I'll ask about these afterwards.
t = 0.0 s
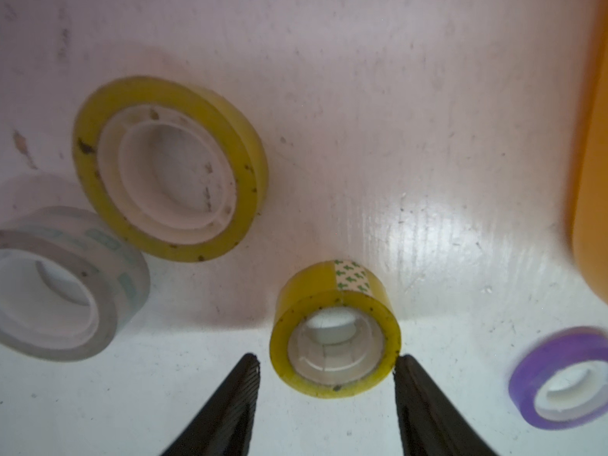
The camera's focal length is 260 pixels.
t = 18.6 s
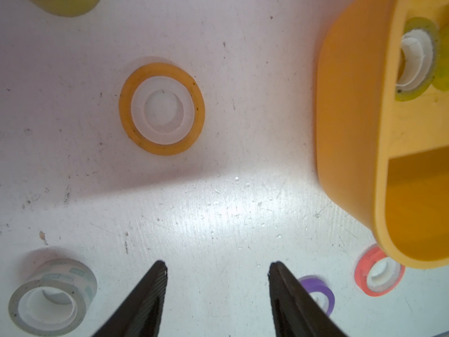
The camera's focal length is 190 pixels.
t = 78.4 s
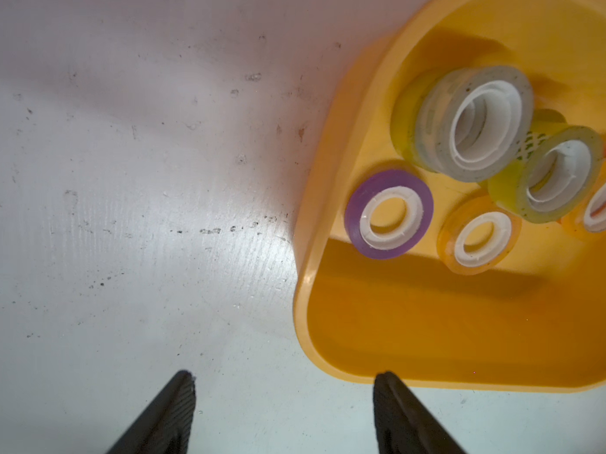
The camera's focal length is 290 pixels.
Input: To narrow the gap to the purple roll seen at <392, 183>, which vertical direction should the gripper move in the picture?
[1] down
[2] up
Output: 2
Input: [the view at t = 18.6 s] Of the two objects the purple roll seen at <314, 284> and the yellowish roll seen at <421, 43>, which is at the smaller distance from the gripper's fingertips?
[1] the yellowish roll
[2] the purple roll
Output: 2
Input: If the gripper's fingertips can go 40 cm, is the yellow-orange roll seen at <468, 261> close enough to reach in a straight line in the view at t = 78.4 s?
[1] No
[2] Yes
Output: 2
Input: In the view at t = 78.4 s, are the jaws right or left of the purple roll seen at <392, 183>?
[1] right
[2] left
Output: 2
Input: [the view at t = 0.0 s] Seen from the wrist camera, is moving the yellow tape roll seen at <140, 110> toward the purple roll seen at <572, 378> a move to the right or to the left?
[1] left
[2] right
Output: 2
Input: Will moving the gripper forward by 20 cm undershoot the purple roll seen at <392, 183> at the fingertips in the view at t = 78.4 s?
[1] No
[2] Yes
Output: 1
